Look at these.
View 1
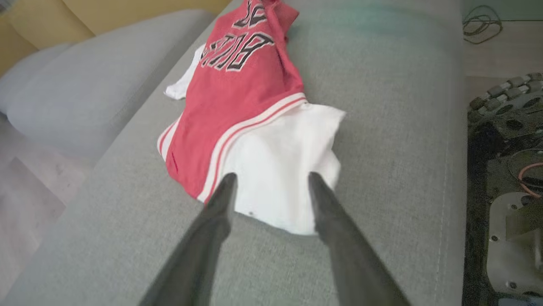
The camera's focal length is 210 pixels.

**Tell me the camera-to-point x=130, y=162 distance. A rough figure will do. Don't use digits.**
three hundred eighteen millimetres

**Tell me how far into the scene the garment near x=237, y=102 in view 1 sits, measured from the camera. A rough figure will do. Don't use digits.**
two hundred eighteen millimetres

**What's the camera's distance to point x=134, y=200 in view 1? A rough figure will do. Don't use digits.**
two hundred sixty-six millimetres

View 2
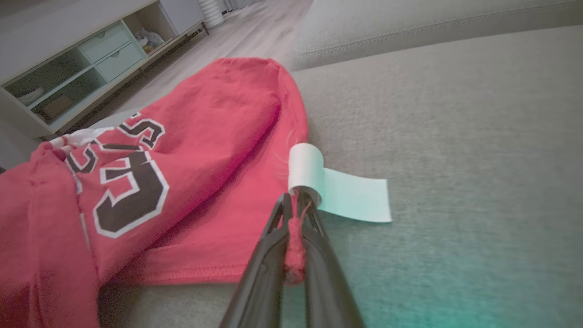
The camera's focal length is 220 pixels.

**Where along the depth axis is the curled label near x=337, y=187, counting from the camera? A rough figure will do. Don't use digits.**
one hundred seventeen millimetres

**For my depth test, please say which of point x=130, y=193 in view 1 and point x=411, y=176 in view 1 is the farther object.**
point x=130, y=193 in view 1

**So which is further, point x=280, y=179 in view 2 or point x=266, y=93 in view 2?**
point x=266, y=93 in view 2

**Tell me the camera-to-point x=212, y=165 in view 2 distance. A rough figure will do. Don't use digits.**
one hundred thirty-four millimetres

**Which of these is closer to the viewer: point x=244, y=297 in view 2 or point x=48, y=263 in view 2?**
point x=244, y=297 in view 2

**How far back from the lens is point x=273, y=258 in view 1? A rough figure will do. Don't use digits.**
one hundred seventy-one millimetres

